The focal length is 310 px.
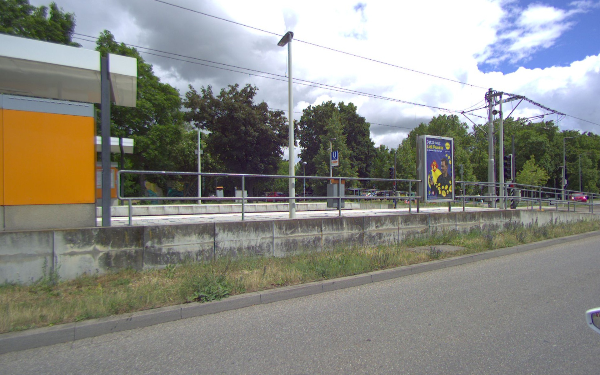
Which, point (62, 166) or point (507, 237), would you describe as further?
point (507, 237)

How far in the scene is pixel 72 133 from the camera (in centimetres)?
490

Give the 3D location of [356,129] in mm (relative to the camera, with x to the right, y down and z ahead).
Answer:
(6595, -7074, 37724)

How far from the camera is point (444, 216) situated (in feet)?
29.8

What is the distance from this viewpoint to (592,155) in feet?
218

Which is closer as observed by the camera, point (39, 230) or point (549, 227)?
point (39, 230)

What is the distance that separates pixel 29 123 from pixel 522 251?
10288mm

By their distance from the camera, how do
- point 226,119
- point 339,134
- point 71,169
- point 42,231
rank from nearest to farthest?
point 42,231, point 71,169, point 226,119, point 339,134

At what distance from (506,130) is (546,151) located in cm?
1333

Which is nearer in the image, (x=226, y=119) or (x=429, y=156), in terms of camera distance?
(x=429, y=156)

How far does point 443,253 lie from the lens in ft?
22.1

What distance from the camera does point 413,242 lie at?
799 cm

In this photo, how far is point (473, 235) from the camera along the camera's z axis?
352 inches

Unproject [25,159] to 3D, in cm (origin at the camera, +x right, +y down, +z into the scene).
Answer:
(-413, -44, 459)

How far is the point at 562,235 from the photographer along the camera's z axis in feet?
31.1

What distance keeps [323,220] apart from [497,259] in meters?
3.89

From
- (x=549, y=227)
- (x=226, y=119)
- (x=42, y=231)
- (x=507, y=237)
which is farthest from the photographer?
(x=226, y=119)

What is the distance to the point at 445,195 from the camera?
9.29 metres

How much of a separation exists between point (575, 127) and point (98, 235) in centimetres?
9137

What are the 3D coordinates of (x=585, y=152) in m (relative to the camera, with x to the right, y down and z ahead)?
(56.64, -7.08, 61.55)

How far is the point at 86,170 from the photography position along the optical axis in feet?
16.3

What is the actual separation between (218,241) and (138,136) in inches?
689

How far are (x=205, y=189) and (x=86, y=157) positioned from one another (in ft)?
99.4
